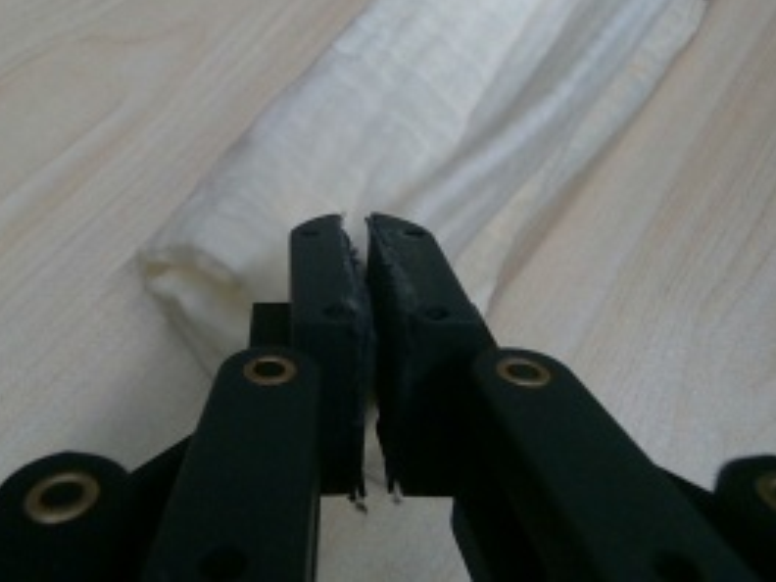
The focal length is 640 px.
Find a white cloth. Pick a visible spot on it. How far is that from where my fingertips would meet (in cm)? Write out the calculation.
Where the fingertips would meet: at (354, 272), depth ≈ 11.4 cm
White cloth: at (474, 89), depth ≈ 15.0 cm
Forward = object depth − fingertip depth = 15.0 − 11.4 = 3.6 cm
Right of the fingertips ≈ 3.2 cm
Down from the fingertips ≈ -4.1 cm
Total distance = √(forward² + right² + down²) = √(3.6² + 3.2² + (-4.1)²) = 6.3 cm
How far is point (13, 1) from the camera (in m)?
0.179
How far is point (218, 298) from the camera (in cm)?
12.1
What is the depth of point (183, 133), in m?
0.163
